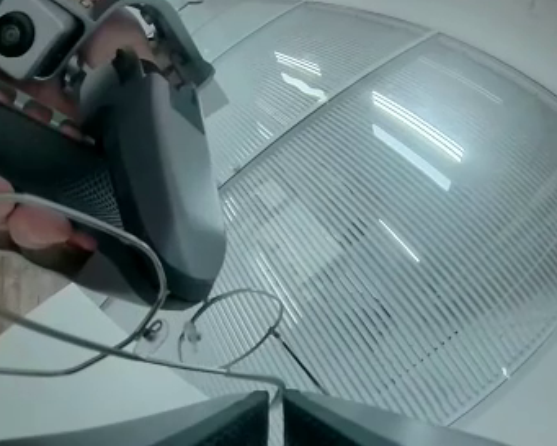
depth of the surface at (355, 105)
Round it. Tell me briefly. -> Roughly 104 centimetres.
Please compare the surface at (441, 142) and the surface at (271, 116) and say which is nearer to the camera. Tell me briefly. -> It's the surface at (441, 142).
I'd like to know the distance between the surface at (334, 120) and the surface at (355, 105). Round it. Tell me briefly. -> Approximately 12 centimetres.
What's the distance to the surface at (334, 120) from the camera position? Round it. Tell me briefly. -> 104 centimetres or so.
What is the distance between the camera and the surface at (311, 296)? Round it. Tell me briefly. -> The surface at (311, 296) sits about 75 centimetres away.
How distant is the surface at (441, 142) from the surface at (352, 232)? Round it. Tell me briefly. -> My estimate is 48 centimetres.
Camera-to-surface at (352, 232) range? Round it. Tell me briefly. -> Approximately 79 centimetres.
